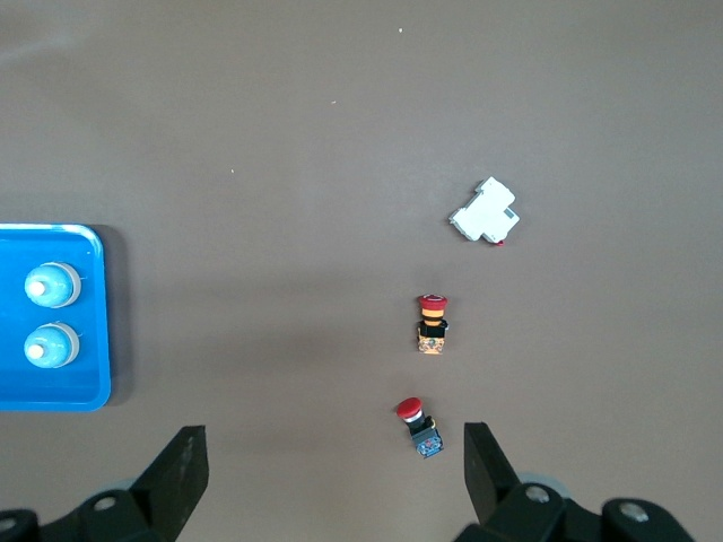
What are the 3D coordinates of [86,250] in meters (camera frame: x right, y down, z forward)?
(-0.393, -0.032, 0.613)

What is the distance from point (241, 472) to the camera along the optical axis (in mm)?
646

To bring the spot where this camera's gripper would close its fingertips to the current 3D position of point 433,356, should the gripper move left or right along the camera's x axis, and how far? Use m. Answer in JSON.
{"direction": "right", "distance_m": 0.108}

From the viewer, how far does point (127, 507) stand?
0.334ft

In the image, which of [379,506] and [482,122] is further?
[379,506]

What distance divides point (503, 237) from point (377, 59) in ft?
0.947

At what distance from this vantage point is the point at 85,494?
0.655 meters

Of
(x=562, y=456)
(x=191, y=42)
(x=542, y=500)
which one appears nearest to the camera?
(x=542, y=500)

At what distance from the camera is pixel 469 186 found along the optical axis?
594 mm

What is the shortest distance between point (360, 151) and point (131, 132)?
1.039ft

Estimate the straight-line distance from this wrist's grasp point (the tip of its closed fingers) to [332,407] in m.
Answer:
0.488

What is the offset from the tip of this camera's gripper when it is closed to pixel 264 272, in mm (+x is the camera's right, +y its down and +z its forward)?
(-128, -60, 449)

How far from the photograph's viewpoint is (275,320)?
620mm

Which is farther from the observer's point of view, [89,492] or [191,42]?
[89,492]

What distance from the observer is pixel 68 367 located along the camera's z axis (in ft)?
2.075

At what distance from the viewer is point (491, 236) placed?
567 mm

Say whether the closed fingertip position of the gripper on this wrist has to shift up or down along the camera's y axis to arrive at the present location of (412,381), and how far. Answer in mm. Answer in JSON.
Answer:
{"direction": "down", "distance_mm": 95}

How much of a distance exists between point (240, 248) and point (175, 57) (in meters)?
0.272

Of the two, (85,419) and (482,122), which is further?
(85,419)

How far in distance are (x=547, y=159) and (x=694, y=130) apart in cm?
19.7

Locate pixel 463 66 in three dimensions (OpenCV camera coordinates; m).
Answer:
(0.132, -0.275, 0.577)

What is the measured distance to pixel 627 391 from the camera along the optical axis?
2.027ft

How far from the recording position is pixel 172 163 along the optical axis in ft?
1.967

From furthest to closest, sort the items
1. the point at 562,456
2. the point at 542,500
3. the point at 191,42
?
the point at 562,456 → the point at 191,42 → the point at 542,500

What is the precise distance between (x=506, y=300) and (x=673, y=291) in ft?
0.761

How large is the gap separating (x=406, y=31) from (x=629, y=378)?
0.572m

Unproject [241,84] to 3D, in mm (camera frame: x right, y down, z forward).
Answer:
(-166, -255, 586)
